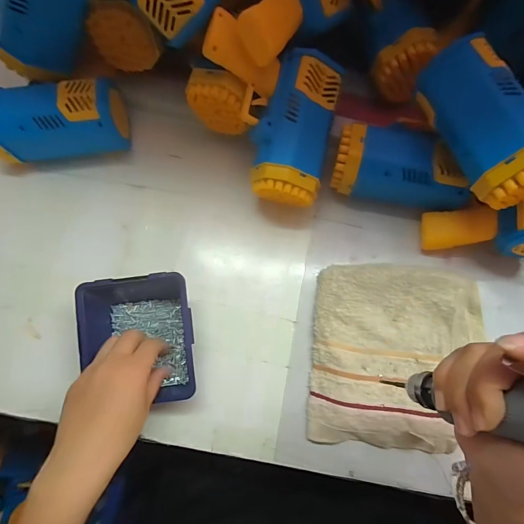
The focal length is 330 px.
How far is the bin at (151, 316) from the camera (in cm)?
33.7
